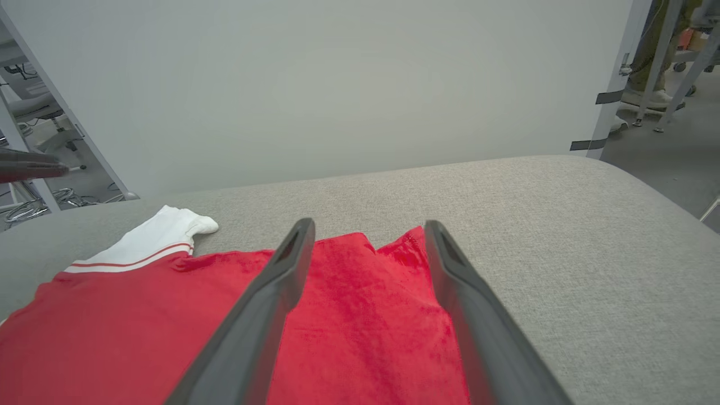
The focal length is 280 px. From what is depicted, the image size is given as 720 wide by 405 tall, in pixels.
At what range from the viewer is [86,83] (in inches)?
24.11

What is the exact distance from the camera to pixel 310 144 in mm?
632

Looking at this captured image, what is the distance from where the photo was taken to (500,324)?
6.4 cm

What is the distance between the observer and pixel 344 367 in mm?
186

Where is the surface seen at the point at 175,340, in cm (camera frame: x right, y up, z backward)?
(-15.0, -11.4, -22.1)

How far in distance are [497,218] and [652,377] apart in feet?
0.542

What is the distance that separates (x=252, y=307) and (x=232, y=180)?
0.725 meters

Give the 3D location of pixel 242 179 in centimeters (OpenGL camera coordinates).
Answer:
(-30.1, 5.6, -71.8)

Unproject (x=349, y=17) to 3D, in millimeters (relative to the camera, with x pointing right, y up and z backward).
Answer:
(-15, 318, -473)

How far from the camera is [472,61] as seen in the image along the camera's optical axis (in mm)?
490

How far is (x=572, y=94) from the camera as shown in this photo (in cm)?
49.9

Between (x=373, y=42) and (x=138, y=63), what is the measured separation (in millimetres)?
500

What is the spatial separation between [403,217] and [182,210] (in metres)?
0.306

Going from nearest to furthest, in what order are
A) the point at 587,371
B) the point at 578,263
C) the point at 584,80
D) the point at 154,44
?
the point at 587,371
the point at 578,263
the point at 584,80
the point at 154,44

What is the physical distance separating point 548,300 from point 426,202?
0.158 metres

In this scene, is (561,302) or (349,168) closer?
(561,302)

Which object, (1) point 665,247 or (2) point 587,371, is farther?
(1) point 665,247

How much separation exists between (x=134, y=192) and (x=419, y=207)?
0.879 m

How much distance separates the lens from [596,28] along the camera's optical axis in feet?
1.427

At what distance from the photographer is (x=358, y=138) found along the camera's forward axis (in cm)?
60.7

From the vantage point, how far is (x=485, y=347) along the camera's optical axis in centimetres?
6.2

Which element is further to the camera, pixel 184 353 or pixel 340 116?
pixel 340 116

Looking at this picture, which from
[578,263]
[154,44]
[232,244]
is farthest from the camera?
[154,44]
